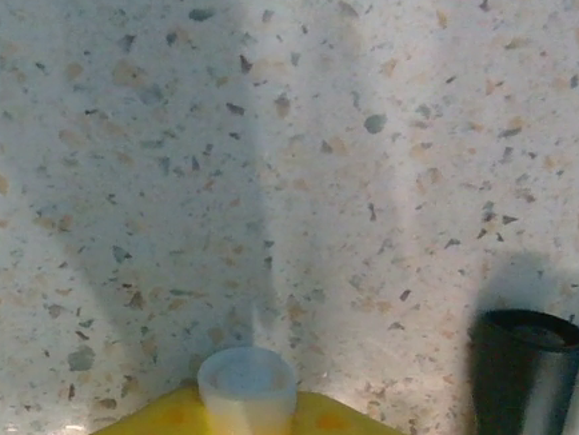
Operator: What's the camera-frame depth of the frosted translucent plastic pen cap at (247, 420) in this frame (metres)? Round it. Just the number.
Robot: 0.08
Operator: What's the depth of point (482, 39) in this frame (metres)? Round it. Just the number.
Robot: 0.09
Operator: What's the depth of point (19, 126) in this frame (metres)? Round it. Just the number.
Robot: 0.07
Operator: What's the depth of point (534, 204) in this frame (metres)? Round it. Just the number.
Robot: 0.10
